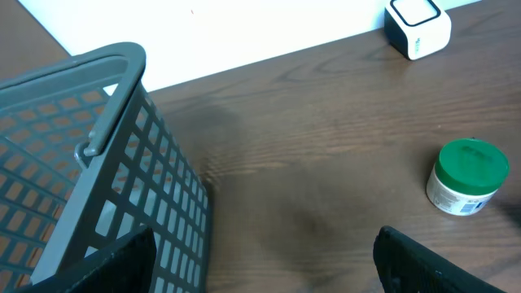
A ruler laid along the green-lidded white jar would read about 97 millimeters.
From the lens, the basket is about 174 millimeters away.
The image puts the green-lidded white jar at a depth of 294 millimeters.
